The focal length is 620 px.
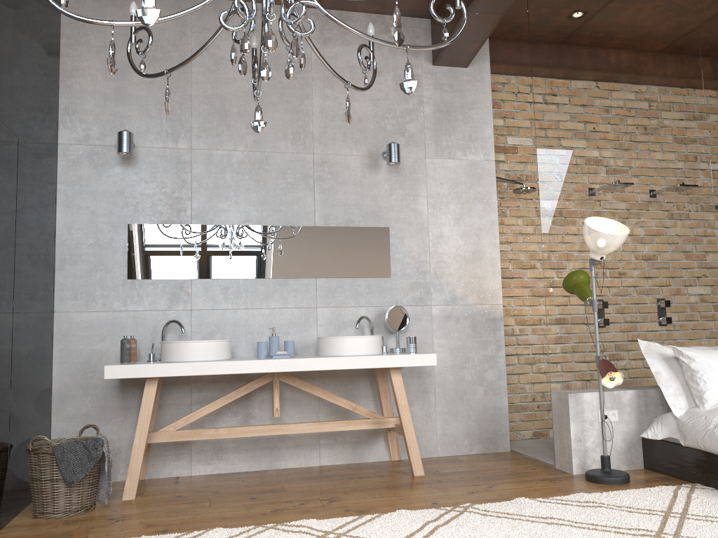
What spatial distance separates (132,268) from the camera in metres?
4.18

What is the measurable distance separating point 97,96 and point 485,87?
2.89 metres

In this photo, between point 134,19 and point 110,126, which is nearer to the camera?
point 134,19

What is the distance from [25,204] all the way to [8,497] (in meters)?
1.55

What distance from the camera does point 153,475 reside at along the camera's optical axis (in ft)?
13.4

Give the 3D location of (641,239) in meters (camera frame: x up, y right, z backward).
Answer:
(0.21, 1.99, -4.38)

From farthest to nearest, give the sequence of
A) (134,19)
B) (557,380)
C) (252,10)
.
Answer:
1. (557,380)
2. (134,19)
3. (252,10)

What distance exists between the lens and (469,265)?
15.6ft

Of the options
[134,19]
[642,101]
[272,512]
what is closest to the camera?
[134,19]

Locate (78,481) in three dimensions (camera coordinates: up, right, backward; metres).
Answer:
(-1.11, -1.47, -3.26)

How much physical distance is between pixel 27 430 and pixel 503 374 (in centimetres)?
319

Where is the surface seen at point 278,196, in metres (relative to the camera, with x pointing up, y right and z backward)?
(0.52, -0.58, -4.47)

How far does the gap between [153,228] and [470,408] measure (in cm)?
261

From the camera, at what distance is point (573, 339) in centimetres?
417

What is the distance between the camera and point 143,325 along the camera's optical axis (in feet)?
13.7

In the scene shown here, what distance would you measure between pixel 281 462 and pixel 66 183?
2.38 m

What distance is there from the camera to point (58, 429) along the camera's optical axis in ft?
13.1

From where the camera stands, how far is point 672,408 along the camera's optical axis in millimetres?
3738

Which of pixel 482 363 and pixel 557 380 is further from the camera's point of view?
pixel 482 363

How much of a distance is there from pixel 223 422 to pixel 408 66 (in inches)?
112

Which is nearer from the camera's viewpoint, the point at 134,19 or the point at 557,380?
the point at 134,19

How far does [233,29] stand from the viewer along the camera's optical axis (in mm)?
2153

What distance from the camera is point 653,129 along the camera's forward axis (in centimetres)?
451
